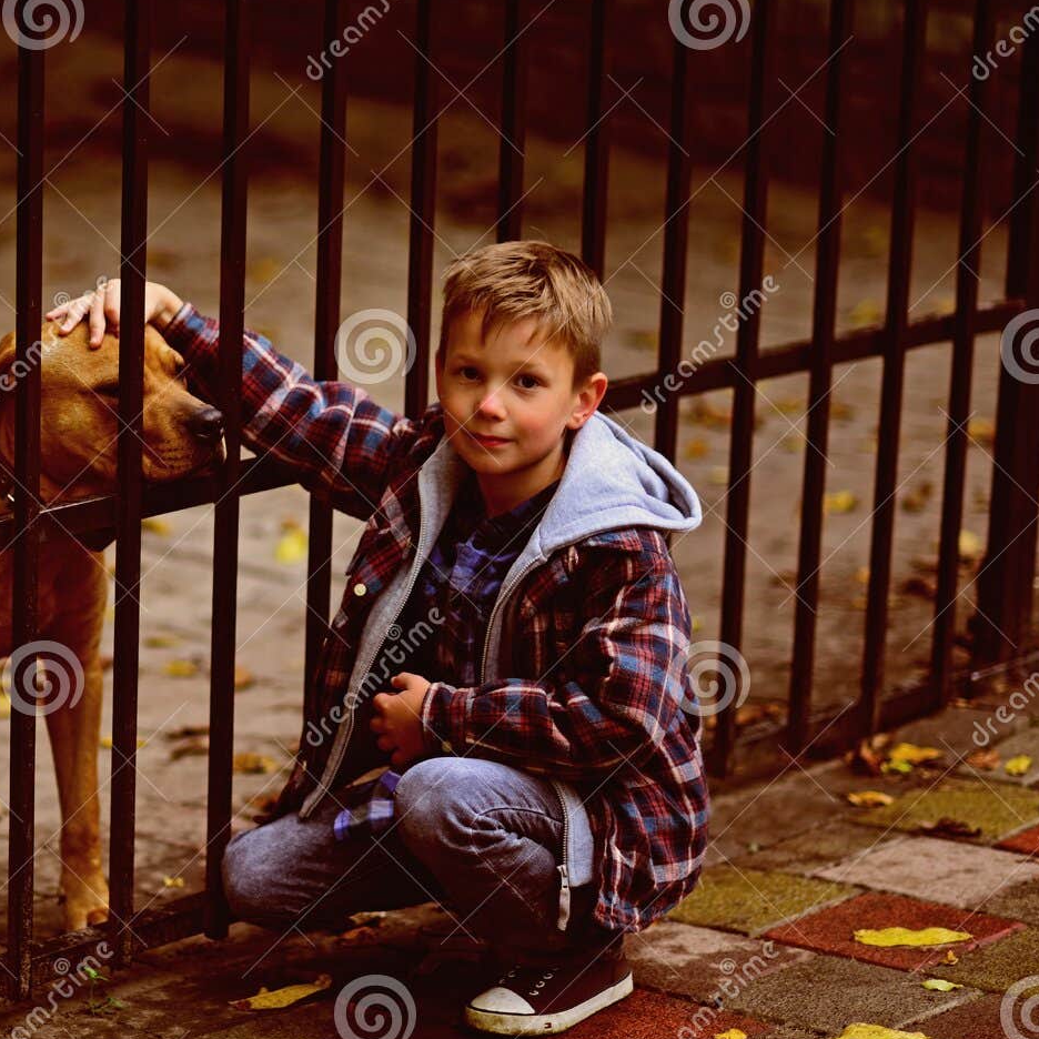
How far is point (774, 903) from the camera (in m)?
4.230
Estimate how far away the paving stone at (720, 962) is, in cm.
395.3
